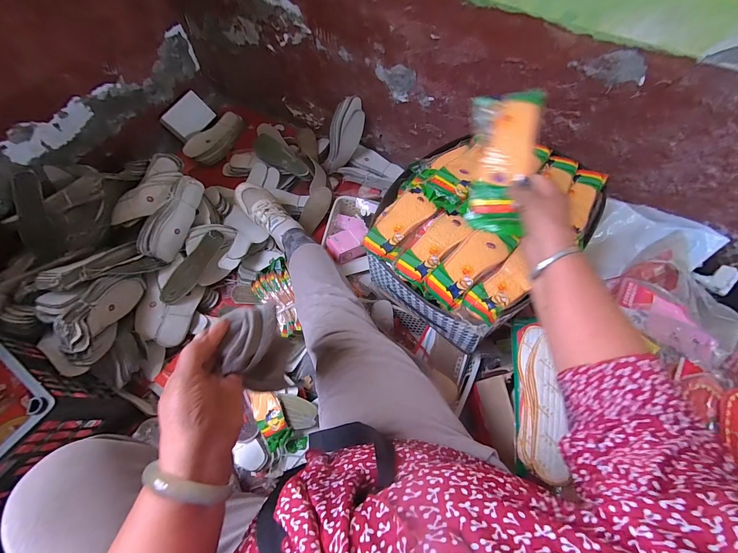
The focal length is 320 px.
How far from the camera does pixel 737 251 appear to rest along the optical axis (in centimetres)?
85.9

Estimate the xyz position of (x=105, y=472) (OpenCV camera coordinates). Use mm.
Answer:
(-292, 218, 353)

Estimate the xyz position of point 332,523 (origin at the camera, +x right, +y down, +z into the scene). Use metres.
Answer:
(-0.026, 0.177, 0.228)

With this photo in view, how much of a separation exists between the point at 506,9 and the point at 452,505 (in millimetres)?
841

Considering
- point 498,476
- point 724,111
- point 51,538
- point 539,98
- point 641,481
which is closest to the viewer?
point 641,481

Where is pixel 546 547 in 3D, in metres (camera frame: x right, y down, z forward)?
(0.102, 0.155, 0.182)

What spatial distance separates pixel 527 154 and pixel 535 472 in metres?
0.455

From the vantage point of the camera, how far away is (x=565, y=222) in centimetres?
37.3

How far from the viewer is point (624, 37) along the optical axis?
0.601m

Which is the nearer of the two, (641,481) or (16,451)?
(641,481)

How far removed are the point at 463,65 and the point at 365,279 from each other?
563 millimetres

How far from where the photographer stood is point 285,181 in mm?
1037

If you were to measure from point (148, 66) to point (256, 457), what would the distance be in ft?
3.730

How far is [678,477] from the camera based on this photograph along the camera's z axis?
21.0 cm

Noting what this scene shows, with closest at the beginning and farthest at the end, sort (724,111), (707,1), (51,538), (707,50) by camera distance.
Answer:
(51,538), (707,1), (707,50), (724,111)

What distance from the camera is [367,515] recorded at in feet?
0.738

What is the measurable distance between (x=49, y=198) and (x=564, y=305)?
112.2 cm

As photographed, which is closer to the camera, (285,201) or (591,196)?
(591,196)

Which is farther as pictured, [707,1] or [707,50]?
[707,50]

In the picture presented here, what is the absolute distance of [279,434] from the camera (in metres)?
0.708

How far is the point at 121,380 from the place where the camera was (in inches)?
28.52

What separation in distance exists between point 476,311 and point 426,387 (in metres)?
0.150

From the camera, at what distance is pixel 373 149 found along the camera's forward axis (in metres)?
1.096
